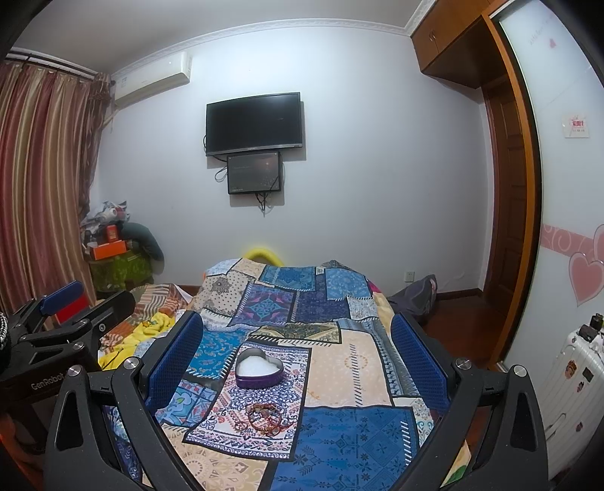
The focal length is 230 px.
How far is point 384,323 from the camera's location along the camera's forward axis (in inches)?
29.63

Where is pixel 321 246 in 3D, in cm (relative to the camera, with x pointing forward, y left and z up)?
(177.4, -20.3, 2.1)

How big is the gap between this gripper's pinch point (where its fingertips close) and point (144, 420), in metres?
0.097

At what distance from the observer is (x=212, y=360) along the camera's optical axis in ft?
1.625

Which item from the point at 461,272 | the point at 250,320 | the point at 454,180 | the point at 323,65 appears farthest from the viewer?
the point at 461,272

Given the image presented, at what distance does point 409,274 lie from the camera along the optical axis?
179.2cm

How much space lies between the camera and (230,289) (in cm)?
91.4

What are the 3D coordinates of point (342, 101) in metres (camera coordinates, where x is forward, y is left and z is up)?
(1.494, -0.370, 1.130)

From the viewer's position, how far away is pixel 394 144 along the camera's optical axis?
1.547 m

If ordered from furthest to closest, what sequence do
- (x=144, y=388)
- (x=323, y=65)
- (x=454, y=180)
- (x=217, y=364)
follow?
(x=454, y=180), (x=323, y=65), (x=217, y=364), (x=144, y=388)

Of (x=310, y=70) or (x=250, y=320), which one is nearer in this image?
(x=250, y=320)

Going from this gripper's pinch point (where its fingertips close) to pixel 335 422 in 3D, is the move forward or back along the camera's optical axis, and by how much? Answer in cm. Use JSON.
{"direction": "forward", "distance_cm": 16.9}

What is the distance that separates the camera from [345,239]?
1748mm

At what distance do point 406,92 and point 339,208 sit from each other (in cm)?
116.6

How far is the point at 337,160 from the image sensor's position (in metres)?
1.611

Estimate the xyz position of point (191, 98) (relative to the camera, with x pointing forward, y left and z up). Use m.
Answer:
(1.533, 0.869, 1.286)

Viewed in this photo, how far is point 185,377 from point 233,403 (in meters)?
0.132

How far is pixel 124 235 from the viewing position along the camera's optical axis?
4.843ft

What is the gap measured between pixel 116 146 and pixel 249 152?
4.824ft

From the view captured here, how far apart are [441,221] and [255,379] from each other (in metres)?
1.884

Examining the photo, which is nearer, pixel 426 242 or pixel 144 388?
pixel 144 388

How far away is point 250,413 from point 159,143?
6.872 feet

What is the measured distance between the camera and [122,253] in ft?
4.777

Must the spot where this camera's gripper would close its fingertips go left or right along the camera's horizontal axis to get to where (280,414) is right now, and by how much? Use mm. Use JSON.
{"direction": "left", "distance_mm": 25}

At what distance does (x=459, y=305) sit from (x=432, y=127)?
157.1cm

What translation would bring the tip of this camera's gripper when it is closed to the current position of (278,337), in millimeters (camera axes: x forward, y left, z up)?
(455, 43, -194)
